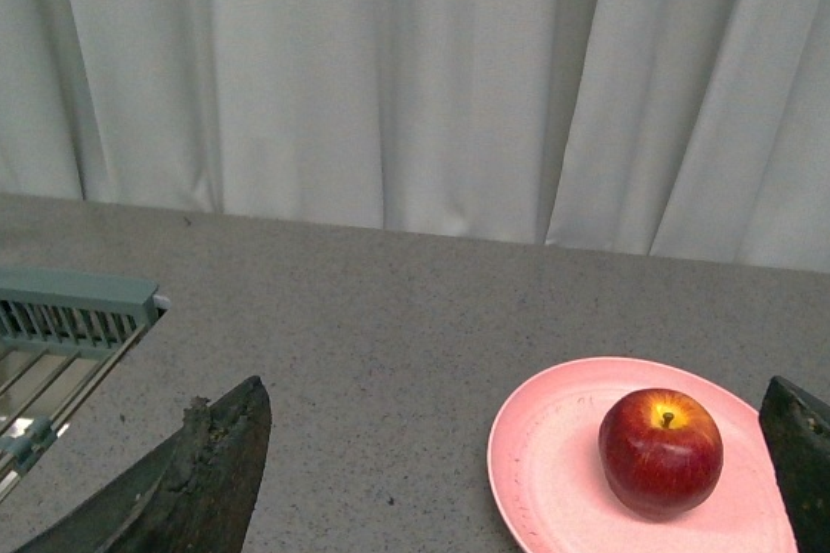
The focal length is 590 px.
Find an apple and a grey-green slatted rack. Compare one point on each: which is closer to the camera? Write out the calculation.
Apple: at (660, 441), depth ≈ 36.8 cm
Grey-green slatted rack: at (59, 327), depth ≈ 61.5 cm
Depths: 36.8 < 61.5
Closer: apple
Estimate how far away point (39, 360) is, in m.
0.597
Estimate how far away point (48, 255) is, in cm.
66.0
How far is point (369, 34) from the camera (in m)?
0.616
